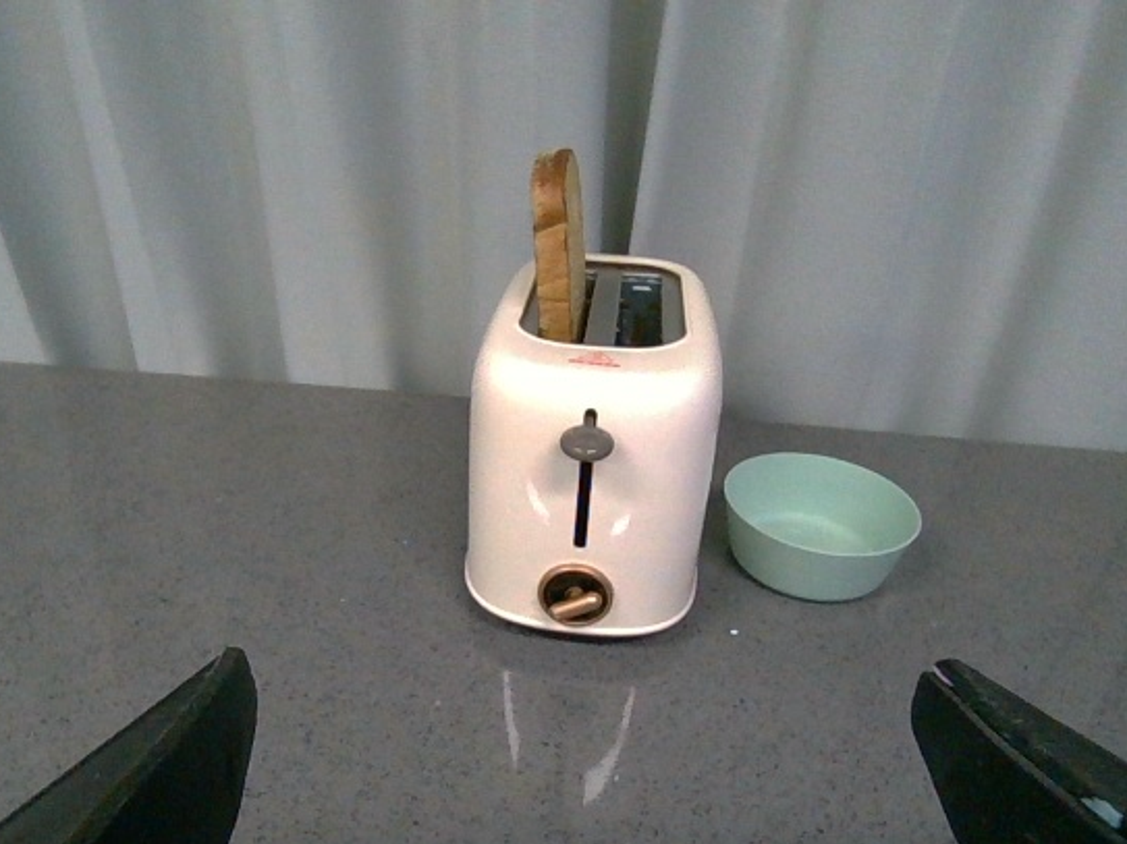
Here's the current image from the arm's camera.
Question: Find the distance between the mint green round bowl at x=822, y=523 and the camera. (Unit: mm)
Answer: Roughly 564mm

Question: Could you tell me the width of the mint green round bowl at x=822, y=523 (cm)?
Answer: Roughly 11.6cm

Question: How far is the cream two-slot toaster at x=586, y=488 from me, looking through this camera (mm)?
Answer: Roughly 394mm

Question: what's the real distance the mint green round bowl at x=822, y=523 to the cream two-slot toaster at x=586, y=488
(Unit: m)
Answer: Roughly 0.248m

